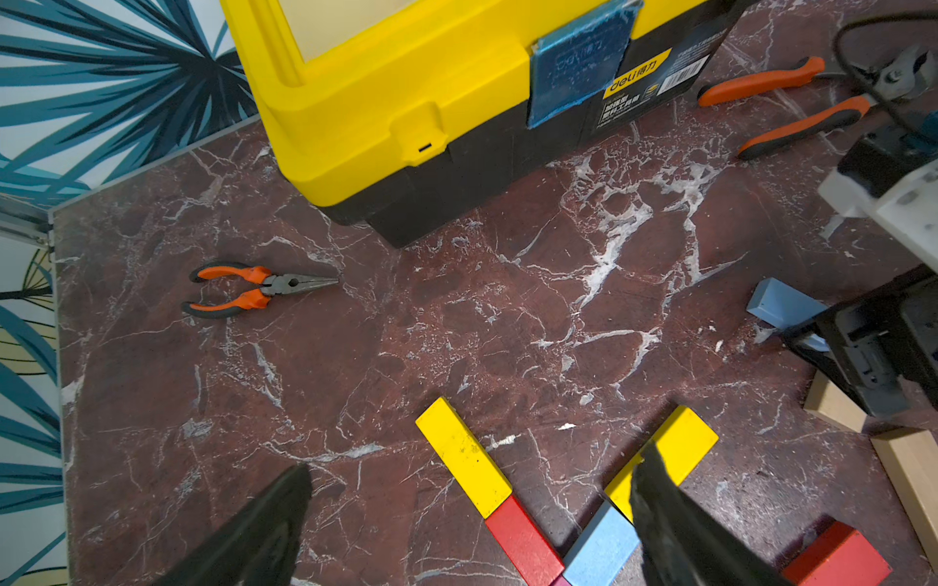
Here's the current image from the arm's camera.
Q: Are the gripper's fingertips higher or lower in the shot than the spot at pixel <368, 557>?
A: Higher.
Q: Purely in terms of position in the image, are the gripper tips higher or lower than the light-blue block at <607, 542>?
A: Higher.
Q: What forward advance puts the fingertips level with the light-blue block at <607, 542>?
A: About 0.077 meters.
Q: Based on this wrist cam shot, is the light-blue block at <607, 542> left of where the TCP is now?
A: No
